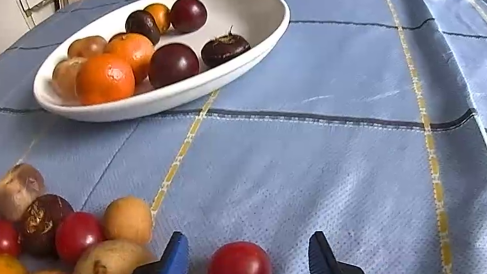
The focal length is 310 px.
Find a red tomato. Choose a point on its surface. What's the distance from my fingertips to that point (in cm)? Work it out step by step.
Where the fingertips would meet: at (252, 246), depth ≈ 12.9 cm
Red tomato: at (241, 270), depth ≈ 11.7 cm
Forward = object depth - fingertip depth = 11.7 - 12.9 = -1.2 cm
Right of the fingertips ≈ -0.5 cm
Down from the fingertips ≈ 0.7 cm
Straight-line distance = sqrt(forward^2 + right^2 + down^2) = sqrt((-1.2)^2 + (-0.5)^2 + 0.7^2) = 1.5 cm
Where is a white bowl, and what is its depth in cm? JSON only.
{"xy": [254, 13], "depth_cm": 29.7}
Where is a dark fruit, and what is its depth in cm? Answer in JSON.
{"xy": [174, 63], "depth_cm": 20.4}
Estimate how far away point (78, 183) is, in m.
0.188
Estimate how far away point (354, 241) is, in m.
0.140
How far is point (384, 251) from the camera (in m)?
0.133
